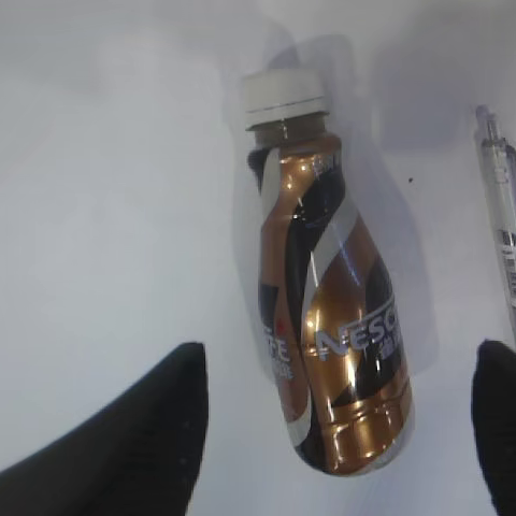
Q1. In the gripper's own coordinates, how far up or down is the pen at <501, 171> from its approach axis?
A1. Up: 0.6 inches

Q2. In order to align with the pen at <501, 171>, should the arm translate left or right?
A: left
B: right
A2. B

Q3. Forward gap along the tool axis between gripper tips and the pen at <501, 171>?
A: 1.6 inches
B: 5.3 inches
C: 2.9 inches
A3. B

